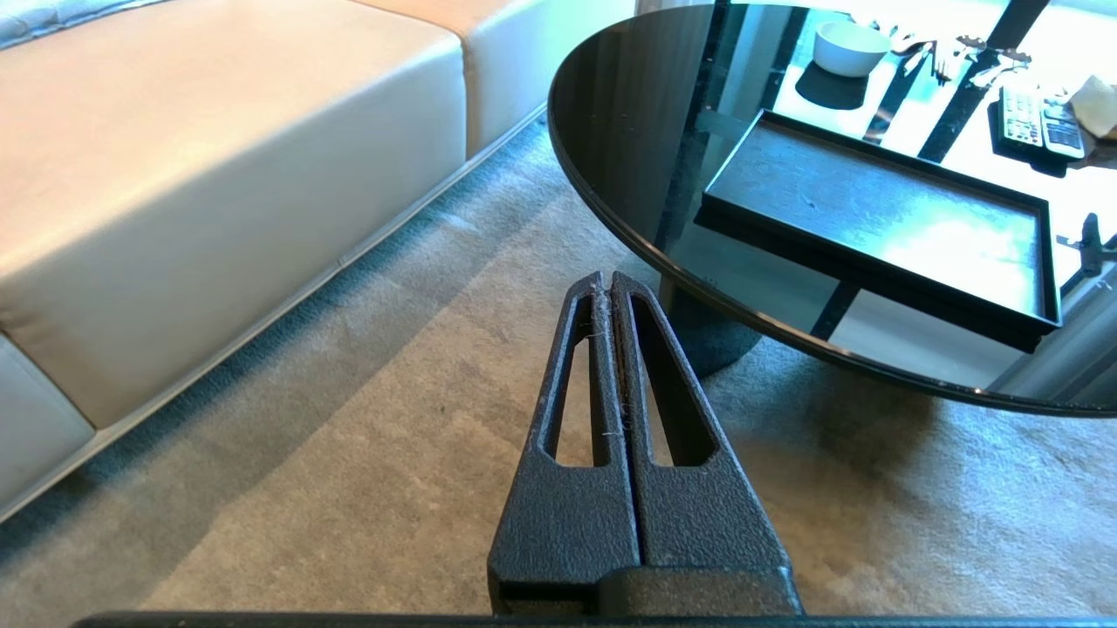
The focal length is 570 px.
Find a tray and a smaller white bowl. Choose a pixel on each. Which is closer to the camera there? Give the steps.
Tray: pixel (917, 232), depth ~ 62.6 cm
Smaller white bowl: pixel (851, 46), depth ~ 95.1 cm
Depths: 62.6 < 95.1
Closer: tray
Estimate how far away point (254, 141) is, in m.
0.711
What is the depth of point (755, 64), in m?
0.924
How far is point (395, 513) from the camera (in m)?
0.825
